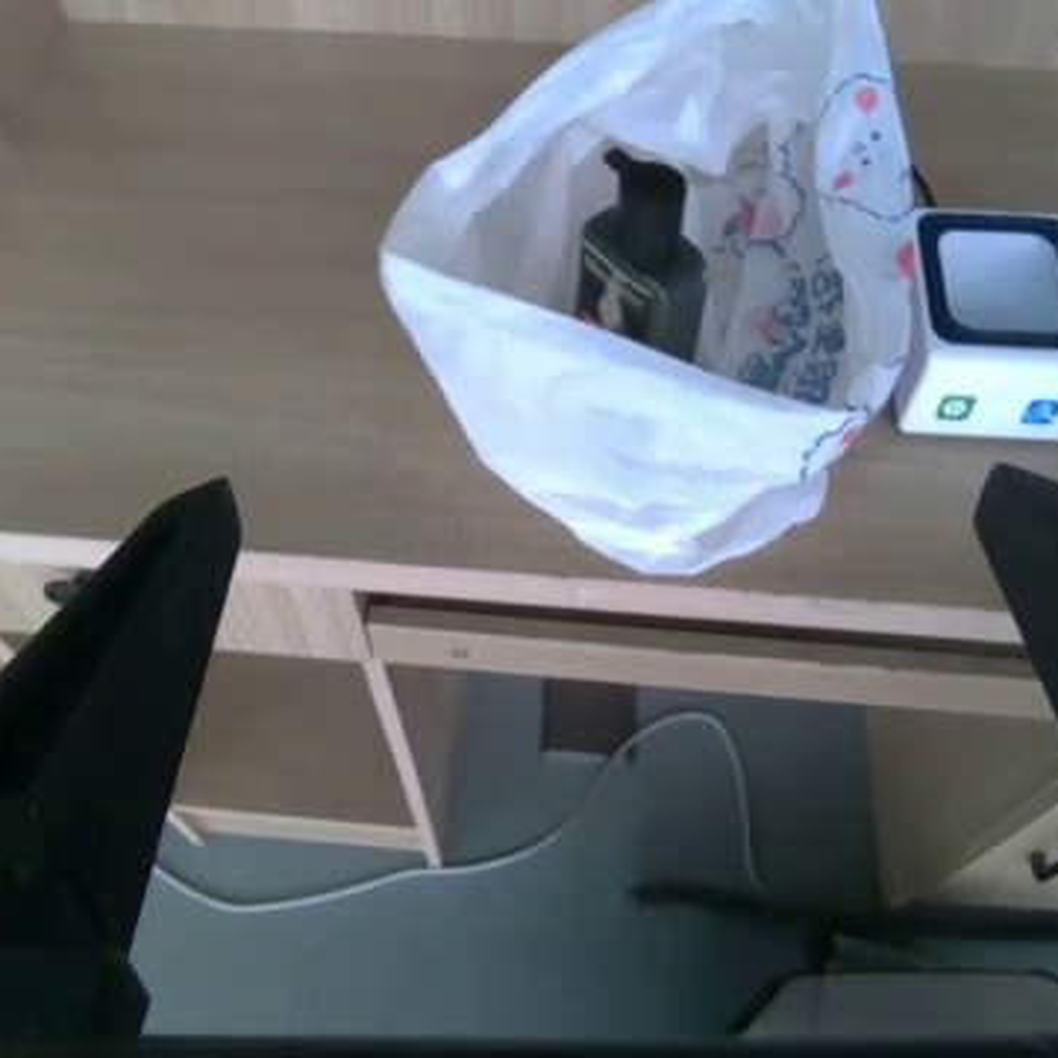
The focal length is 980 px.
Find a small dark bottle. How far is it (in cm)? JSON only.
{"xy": [642, 263], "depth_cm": 45.6}
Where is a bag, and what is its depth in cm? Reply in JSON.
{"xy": [668, 454], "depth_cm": 43.4}
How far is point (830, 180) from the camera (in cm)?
51.1
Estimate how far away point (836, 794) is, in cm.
113.7
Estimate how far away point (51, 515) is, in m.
0.499
